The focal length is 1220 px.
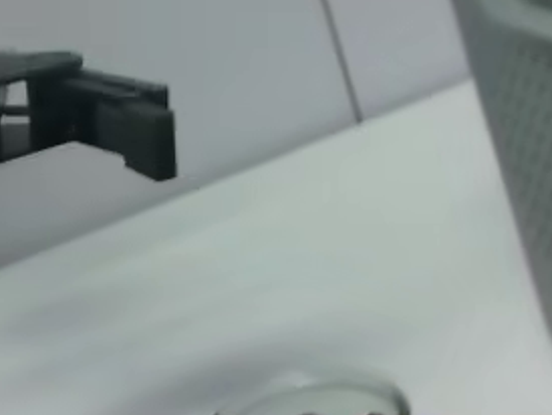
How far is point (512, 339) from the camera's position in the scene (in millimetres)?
518

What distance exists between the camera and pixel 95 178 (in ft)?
2.607

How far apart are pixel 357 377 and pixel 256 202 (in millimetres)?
323

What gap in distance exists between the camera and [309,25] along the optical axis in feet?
2.637

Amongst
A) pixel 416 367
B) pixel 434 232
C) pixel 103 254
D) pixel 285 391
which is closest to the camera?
pixel 285 391

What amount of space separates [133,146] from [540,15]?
0.138 meters

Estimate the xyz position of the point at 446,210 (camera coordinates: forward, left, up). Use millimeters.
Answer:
(657, -90, -2)

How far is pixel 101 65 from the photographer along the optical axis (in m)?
0.775

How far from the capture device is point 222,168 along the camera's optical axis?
815 mm

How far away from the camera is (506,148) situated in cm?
43.6

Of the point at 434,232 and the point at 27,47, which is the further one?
the point at 27,47

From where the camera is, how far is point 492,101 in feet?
1.412

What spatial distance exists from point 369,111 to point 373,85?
18 millimetres

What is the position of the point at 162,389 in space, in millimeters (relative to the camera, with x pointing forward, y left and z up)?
(566, 53, -85)

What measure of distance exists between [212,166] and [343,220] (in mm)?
156

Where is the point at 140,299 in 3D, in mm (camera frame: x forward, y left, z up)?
(668, 75, -51)

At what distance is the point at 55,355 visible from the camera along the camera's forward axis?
0.635m

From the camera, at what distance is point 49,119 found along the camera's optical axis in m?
0.426

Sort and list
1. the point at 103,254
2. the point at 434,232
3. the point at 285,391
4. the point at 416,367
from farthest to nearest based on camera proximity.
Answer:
the point at 103,254, the point at 434,232, the point at 416,367, the point at 285,391

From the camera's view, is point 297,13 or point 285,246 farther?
point 297,13

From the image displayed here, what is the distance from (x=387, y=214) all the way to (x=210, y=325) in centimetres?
12.5

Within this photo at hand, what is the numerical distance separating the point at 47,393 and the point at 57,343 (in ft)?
0.174

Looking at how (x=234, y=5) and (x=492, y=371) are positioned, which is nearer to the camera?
(x=492, y=371)
